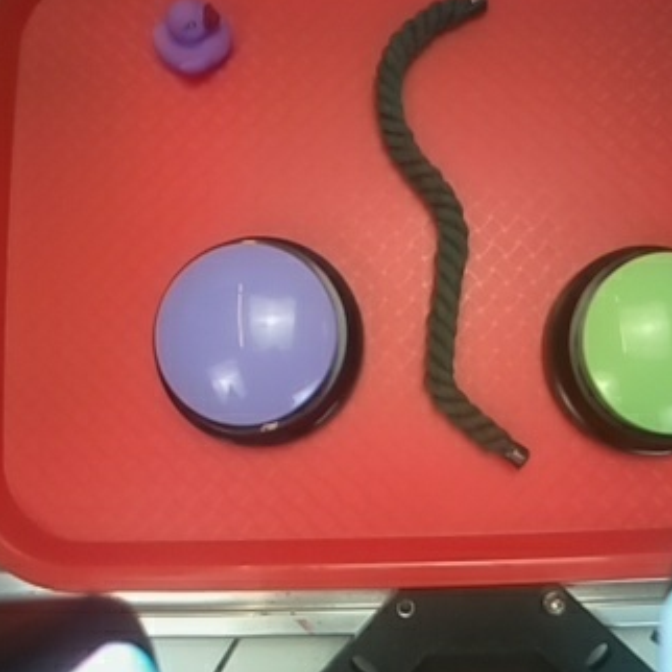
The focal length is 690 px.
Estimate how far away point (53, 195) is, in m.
0.301
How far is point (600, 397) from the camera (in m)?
0.267
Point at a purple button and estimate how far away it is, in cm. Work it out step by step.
Position in the image: (249, 337)
Edge pixels: (154, 323), (356, 357)
Size in the image = √((356 - 154)² + (357 - 323)²) = 205 px
Physical size ≈ 8.1 cm
Depth = focal length × physical size / size in the image = 690 × 8.1 / 205 = 27.3 cm
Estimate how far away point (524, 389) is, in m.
0.294
